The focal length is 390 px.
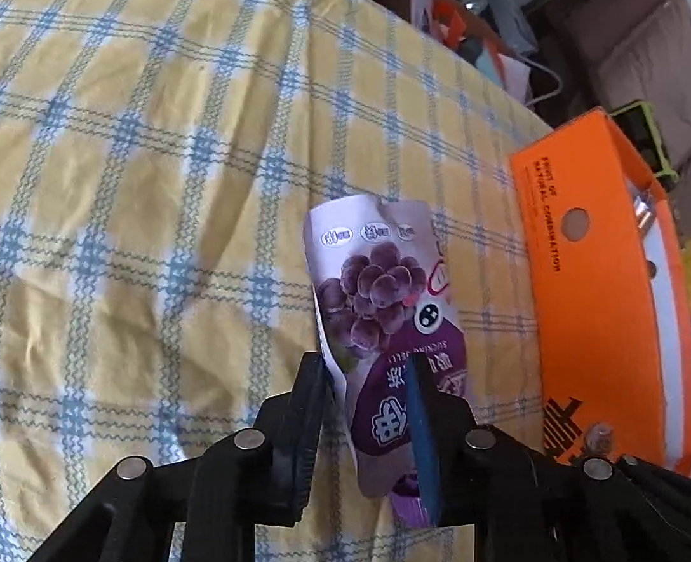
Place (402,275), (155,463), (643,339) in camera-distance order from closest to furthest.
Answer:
(155,463), (402,275), (643,339)

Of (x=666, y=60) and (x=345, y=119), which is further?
(x=666, y=60)

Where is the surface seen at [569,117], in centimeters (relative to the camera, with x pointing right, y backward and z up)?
(42.2, -60.8, 30.7)

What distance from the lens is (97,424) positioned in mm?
89

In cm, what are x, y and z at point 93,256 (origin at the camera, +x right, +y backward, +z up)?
(-7.5, -9.9, 0.6)

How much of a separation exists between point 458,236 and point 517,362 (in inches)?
2.96

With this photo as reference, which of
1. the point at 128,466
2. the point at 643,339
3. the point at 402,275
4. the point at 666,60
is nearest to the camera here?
the point at 128,466

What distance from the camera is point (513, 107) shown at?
26.2 cm

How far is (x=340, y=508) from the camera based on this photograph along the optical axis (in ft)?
0.399

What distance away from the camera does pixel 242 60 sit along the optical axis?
0.140 meters

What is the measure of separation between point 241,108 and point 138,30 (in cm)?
5.9

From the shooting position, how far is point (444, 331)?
136 mm

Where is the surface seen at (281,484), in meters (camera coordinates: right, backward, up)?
(-0.013, -0.071, -0.041)

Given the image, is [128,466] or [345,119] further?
[345,119]

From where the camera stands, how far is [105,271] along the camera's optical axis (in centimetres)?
10.1

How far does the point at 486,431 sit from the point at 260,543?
3.20 inches

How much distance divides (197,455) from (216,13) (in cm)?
17.3

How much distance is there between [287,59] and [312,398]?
14.1 centimetres

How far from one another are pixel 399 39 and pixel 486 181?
0.101 meters

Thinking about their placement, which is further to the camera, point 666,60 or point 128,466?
point 666,60

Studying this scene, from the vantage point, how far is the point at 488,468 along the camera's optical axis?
0.220ft

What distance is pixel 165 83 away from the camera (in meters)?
0.122

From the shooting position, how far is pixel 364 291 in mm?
119
